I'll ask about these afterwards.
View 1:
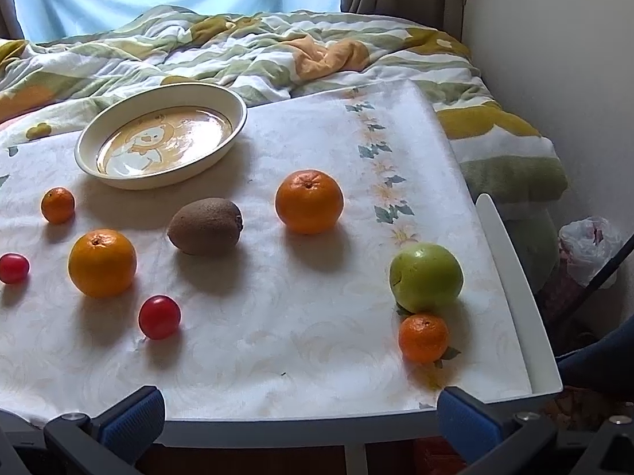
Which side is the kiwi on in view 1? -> Left.
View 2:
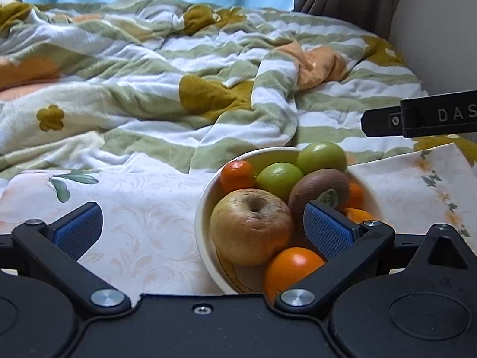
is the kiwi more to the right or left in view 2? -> Right.
